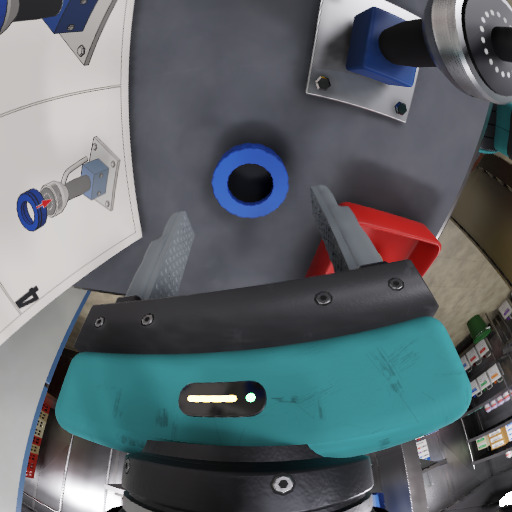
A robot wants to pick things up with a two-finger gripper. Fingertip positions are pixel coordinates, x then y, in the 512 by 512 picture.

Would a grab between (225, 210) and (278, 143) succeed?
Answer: Yes

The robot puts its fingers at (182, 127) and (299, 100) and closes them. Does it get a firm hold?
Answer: No

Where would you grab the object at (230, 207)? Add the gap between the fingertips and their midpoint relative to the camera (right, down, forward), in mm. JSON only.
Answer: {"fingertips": [[200, 178], [299, 179]], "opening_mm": 82, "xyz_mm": [-5, -63, 191]}

